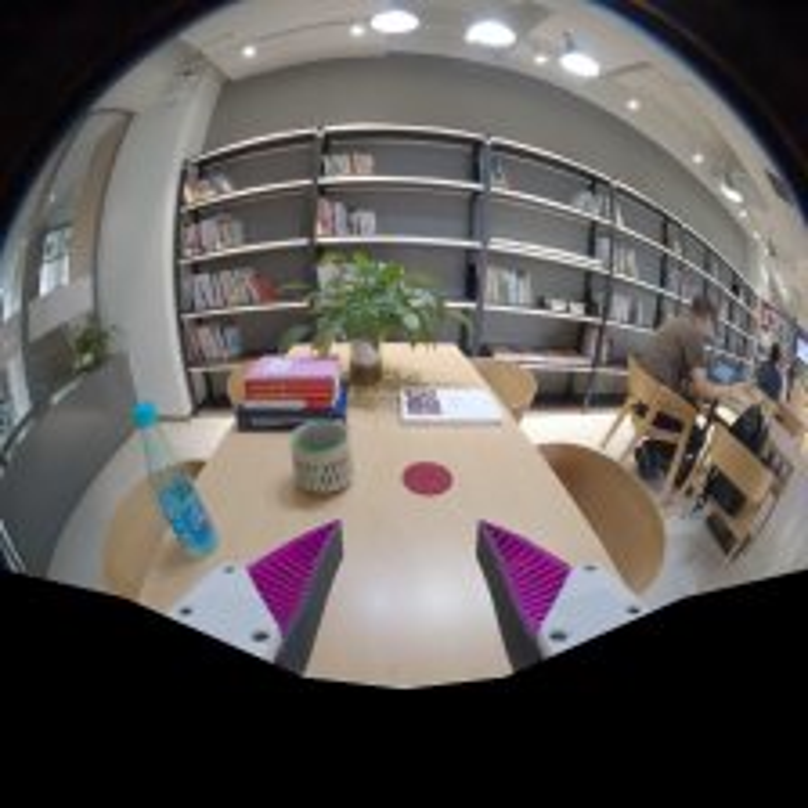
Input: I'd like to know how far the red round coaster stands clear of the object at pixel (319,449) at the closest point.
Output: 4 inches
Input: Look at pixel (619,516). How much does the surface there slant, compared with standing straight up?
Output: 28°
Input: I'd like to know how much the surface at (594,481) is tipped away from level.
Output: 74°
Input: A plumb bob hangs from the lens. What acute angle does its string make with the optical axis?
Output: 64°
